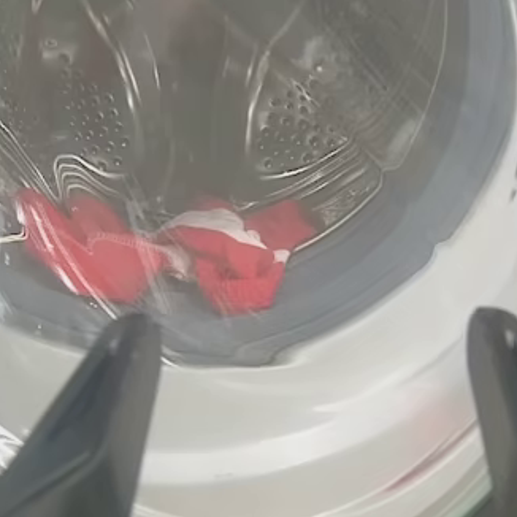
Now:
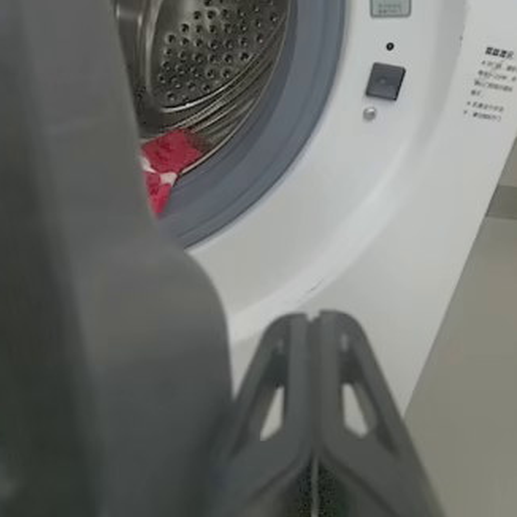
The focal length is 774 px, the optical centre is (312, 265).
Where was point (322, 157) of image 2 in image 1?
[466, 233]
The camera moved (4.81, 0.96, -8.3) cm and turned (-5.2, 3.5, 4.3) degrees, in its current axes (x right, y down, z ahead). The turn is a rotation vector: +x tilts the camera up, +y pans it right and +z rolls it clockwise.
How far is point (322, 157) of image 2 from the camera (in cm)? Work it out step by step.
Same point in image 1: (466, 233)
Lens distortion: small
With the camera's turn undone = (466, 233) rotated by (5.2, -3.5, -4.3) degrees = (413, 153)
Disparity in x = 413 - 322 = 91 px
Pixels from centre = 413 - 312 = 101 px
Depth = (focal length * move right - pixels from centre * move ahead) / disparity = (774 * 4.81 - 101 * (-8.3)) / 91 = (3722.94 - (-838.3)) / 91 = 4561.24 / 91 = 50.1 cm
